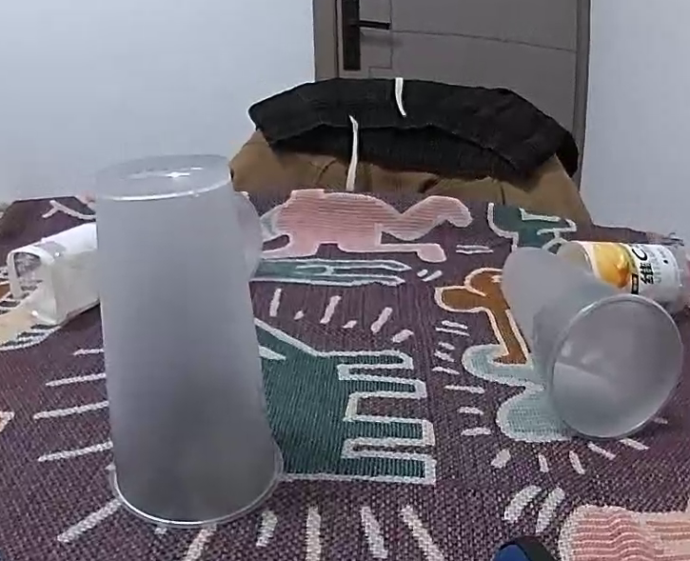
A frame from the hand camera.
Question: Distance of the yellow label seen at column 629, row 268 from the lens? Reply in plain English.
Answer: From the lens, the yellow label seen at column 629, row 268 is about 45.0 cm away.

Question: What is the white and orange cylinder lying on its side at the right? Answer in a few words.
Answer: A bottle with a fruit label

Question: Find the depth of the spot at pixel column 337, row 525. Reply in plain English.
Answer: The photo places the spot at pixel column 337, row 525 at a depth of 24.7 cm.

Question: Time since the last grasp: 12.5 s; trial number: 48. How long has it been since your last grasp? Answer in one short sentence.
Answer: It has been 12.5 s since your last grasp.

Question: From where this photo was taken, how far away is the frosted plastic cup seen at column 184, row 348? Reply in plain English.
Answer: The camera is separated from the frosted plastic cup seen at column 184, row 348 by 22.3 cm.

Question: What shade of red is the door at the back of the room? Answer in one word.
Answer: Grey

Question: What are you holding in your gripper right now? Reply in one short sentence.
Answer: You can't be seen holding anything.

